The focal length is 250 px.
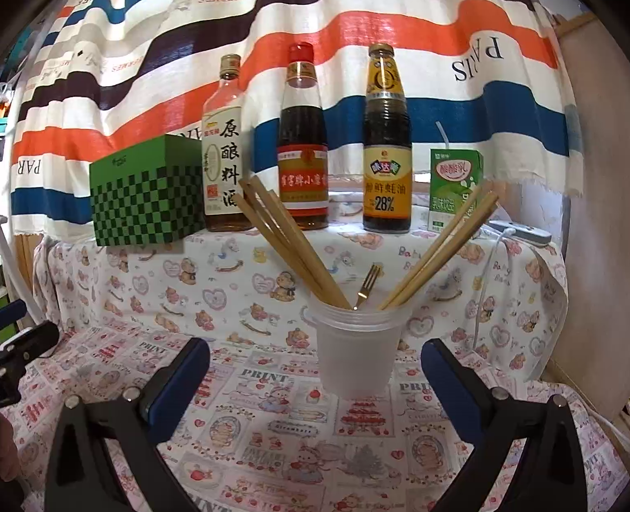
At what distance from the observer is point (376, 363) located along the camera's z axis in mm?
203

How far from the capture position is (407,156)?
0.251 meters

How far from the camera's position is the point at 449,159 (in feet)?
0.835

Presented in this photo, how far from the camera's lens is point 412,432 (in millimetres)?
165

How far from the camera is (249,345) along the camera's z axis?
12.13 inches

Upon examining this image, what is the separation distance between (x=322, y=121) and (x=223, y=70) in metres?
0.162

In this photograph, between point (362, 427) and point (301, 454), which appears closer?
point (301, 454)

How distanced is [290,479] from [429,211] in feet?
1.046

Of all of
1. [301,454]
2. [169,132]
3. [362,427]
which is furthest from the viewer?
[169,132]

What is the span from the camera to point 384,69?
226mm

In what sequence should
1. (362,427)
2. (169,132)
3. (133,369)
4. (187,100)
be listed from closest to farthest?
(362,427) < (133,369) < (187,100) < (169,132)

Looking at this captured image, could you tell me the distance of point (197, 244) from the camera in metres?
0.284

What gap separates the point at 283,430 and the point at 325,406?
0.160 ft

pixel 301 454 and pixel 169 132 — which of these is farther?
pixel 169 132

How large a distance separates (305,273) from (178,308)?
217 millimetres

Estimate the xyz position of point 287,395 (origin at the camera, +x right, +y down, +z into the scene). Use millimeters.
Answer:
(-28, 140, 223)

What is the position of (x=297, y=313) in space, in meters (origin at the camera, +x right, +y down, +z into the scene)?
(-0.021, 0.068, 0.294)

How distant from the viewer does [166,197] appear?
249 mm

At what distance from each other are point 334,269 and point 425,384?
0.165 metres

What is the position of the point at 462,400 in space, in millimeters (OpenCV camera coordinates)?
(51, 49, 64)

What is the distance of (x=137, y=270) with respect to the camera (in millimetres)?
302

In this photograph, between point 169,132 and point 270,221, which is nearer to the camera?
point 270,221

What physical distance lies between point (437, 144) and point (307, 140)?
176mm
